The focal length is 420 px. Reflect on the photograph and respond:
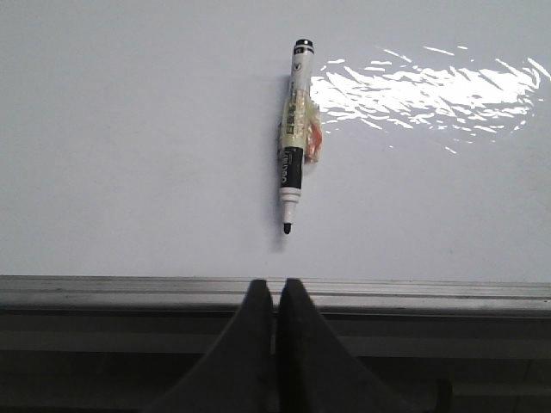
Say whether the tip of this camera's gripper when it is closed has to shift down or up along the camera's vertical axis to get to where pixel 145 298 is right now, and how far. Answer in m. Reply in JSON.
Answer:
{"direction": "down", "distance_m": 0.037}

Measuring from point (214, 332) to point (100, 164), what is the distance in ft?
0.463

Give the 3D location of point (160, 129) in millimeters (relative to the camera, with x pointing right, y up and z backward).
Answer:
(-83, 43, -306)

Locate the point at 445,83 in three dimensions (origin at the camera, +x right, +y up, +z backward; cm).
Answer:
(12.7, 7.9, -32.2)

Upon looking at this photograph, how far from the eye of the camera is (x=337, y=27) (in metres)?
0.332

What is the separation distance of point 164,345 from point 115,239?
84 mm

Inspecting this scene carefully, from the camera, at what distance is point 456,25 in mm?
335

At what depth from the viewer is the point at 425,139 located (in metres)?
0.309

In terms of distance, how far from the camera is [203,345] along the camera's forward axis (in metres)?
0.302

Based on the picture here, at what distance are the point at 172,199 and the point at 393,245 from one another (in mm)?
154

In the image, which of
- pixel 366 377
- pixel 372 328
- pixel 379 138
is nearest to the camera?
pixel 366 377

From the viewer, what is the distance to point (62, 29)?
1.070 ft

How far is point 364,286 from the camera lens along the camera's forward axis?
0.915 ft

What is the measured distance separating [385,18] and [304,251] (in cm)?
19.5

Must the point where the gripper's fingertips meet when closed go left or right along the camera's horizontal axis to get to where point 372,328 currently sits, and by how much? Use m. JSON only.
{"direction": "right", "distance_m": 0.064}

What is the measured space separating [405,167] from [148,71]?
0.661ft

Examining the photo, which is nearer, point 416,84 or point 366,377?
point 366,377

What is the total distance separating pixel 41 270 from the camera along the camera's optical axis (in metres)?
0.278

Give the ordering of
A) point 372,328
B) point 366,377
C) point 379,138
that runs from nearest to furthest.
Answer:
point 366,377 < point 372,328 < point 379,138

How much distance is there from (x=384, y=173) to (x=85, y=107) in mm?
220

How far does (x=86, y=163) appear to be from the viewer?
11.73 inches

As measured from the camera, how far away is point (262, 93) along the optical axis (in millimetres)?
316

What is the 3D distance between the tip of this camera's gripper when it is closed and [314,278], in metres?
0.169

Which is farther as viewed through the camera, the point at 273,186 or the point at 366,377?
the point at 273,186

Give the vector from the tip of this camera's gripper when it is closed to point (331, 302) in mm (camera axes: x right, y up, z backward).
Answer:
(36, -40, -157)

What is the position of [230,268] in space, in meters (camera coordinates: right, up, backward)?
(-0.030, -0.053, -0.281)

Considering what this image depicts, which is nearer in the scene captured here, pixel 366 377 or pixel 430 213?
pixel 366 377
